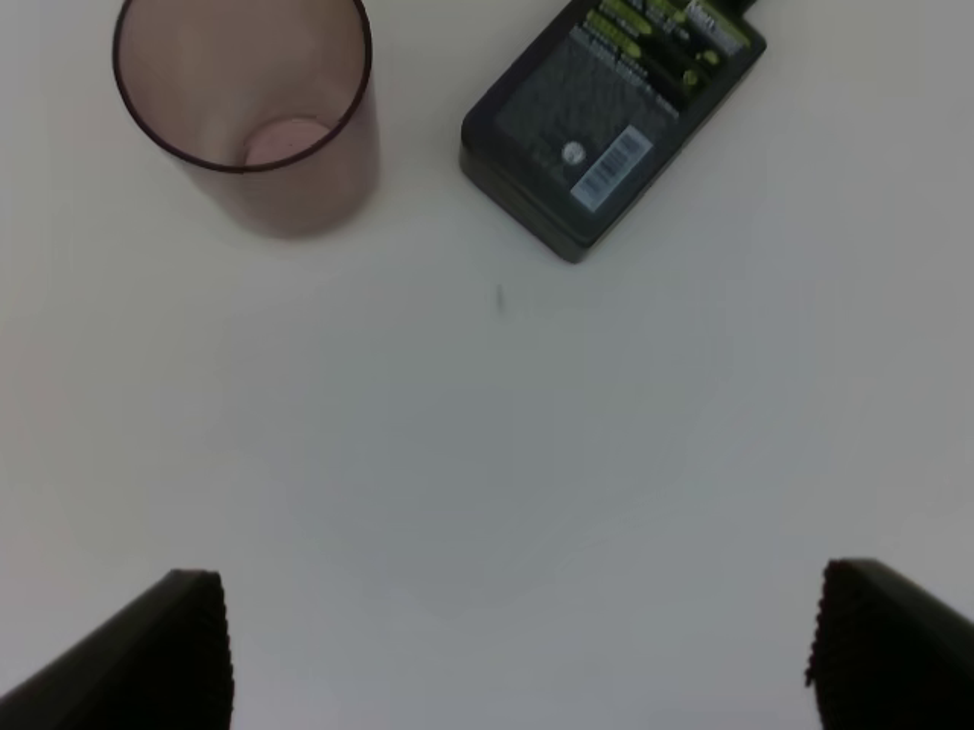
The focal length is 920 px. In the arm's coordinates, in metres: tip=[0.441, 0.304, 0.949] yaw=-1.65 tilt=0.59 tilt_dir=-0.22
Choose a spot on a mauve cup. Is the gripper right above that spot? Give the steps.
Mauve cup: pixel (251, 90)
Spot straight below the gripper: (446, 559)
Offset right in the image ≈ -0.069 m
Offset up in the image ≈ 0.162 m
Image right, in the arm's axes = (cos(yaw), sin(yaw)) = (cos(-1.65), sin(-1.65)) = (-0.079, -0.997)
Image up, in the arm's axes = (-sin(yaw), cos(yaw)) = (0.997, -0.079)
Move = offset right * image right + offset up * image up = -0.069 * (-0.079, -0.997) + 0.162 * (0.997, -0.079) = (0.167, 0.056) m
Target = tip + move = (0.441, 0.304) + (0.167, 0.056) = (0.608, 0.360) m
Length of the move = sqrt(0.167^2 + 0.056^2) = 0.176 m
Lined up (within 0.02 m)? 0.176 >= 0.02, so no
